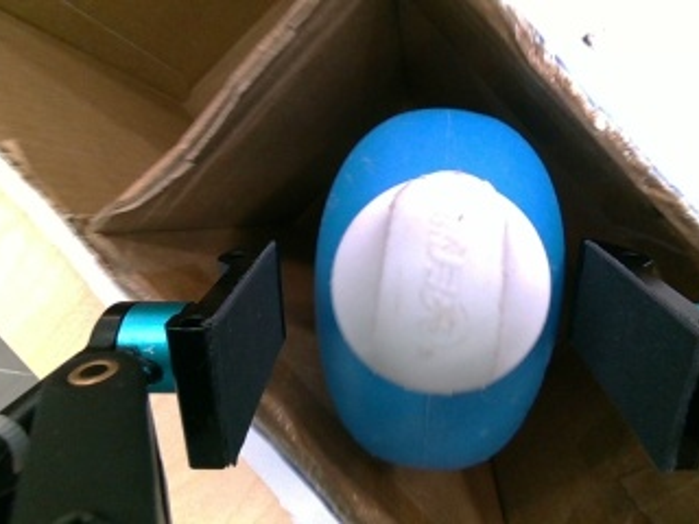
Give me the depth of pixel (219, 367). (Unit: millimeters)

About 73 mm.

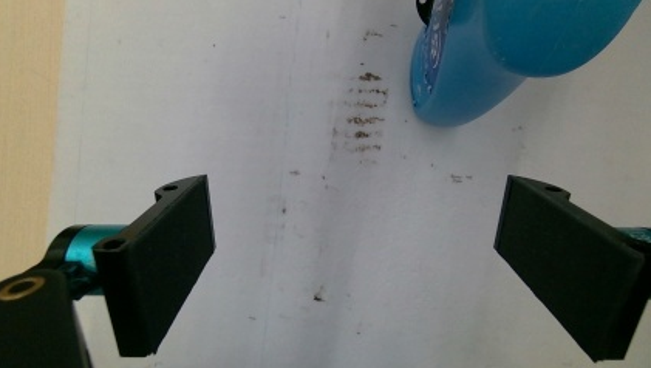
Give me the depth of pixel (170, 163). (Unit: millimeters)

About 281 mm.

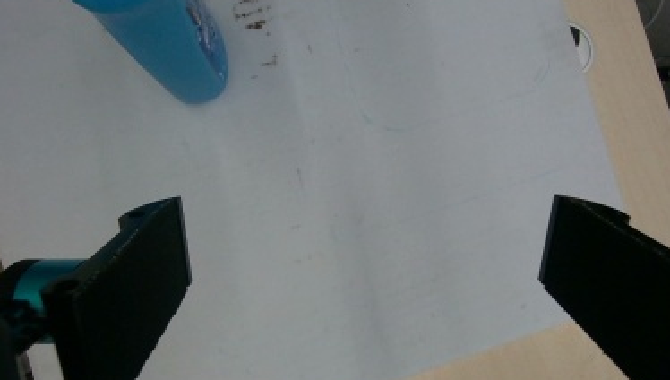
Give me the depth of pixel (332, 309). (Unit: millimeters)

About 316 mm.

